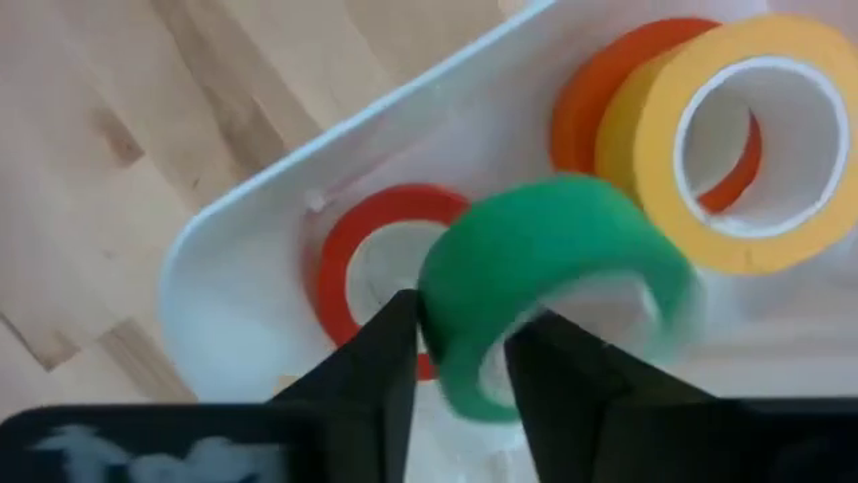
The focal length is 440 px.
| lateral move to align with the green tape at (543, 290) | Right by 0.4 inches |
